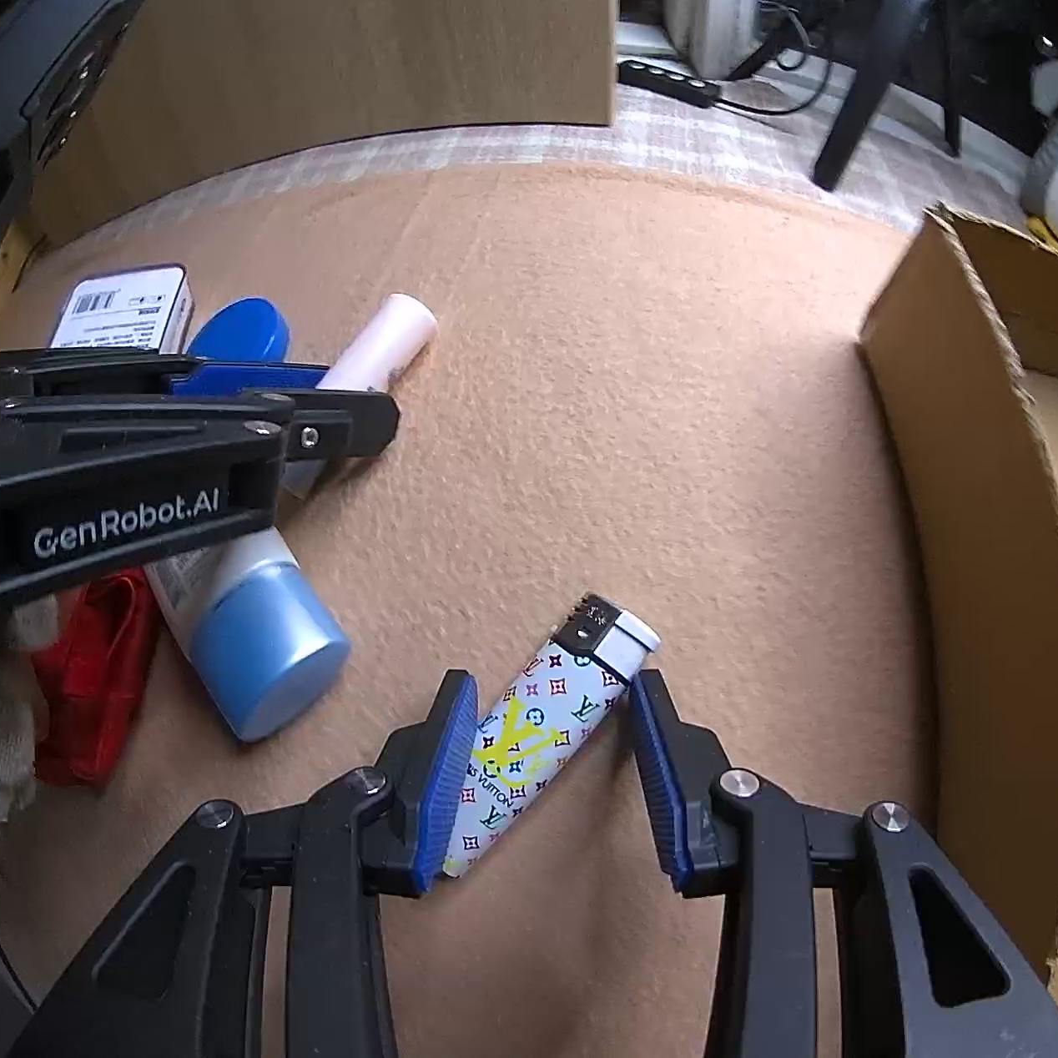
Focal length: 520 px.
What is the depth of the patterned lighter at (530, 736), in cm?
12.6
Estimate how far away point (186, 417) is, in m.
0.071
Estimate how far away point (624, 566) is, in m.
0.139
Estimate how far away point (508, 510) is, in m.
0.146
